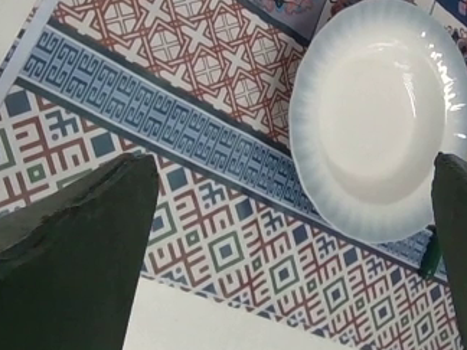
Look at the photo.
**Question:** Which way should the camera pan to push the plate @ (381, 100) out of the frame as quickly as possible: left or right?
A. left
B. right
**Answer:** A. left

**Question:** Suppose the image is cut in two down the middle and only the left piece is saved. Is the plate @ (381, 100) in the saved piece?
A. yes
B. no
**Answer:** B. no

